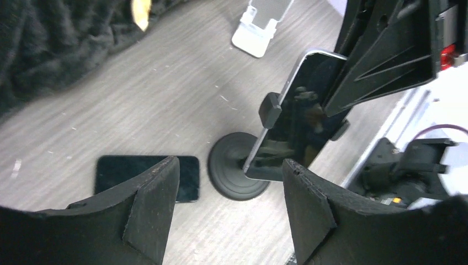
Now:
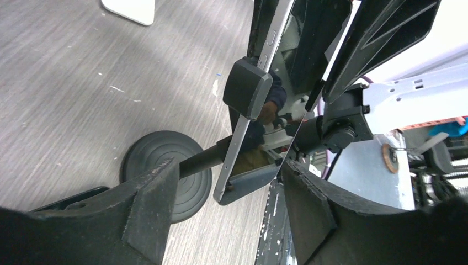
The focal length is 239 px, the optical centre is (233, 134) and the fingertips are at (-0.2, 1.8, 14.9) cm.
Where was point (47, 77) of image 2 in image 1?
[187, 83]
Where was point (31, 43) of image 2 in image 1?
[186, 63]
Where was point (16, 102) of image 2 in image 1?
[168, 95]
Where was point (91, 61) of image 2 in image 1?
[214, 77]
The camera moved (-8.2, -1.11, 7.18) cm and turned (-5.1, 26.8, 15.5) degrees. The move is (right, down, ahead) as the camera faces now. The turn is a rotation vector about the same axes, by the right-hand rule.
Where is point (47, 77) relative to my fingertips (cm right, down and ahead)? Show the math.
Match in image 1: (187, 83)
Lens distortion: small, but the shift is too small to rely on once the turn is undone
Estimated depth ≈ 24.8 cm
Right of the camera ≈ -19.6 cm
Down from the camera ≈ -6.0 cm
Offset = (right, down, depth) − fingertips = (-19.6, -6.0, 24.8) − (-0.2, 1.8, 14.9) = (-19.4, -7.8, 9.9) cm
Would the fingertips close on that exact spot? no
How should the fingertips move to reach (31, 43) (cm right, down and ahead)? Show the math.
Match in image 1: (186, 63)
Lens distortion: small
With the camera's turn undone = (186, 63) rotated by (5.1, -26.8, -15.5) degrees = (15, 54)
Parallax in x = 15 − 31 = -16 px
Pixels from centre = 15 − 233 = -218 px
Depth = (focal length × move right − pixels from centre × move ahead) ÷ parallax = (239 × (-8.2) − (-218) × 7.18) ÷ (-16) = (-1959.8 − (-1565.24)) ÷ (-16) = -394.56 ÷ (-16) = 24.7 cm
Right of the camera ≈ -21.2 cm
Down from the camera ≈ -9.5 cm
Offset = (right, down, depth) − fingertips = (-21.2, -9.5, 24.7) − (-0.2, 1.8, 14.9) = (-21.0, -11.3, 9.8) cm
Would the fingertips close on that exact spot? no
